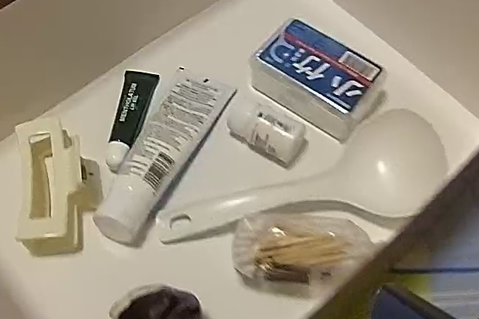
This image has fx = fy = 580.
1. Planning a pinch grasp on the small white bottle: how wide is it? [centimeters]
3.0
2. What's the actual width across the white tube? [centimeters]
3.4
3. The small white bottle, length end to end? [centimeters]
5.2
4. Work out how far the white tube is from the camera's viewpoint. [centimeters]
38.8
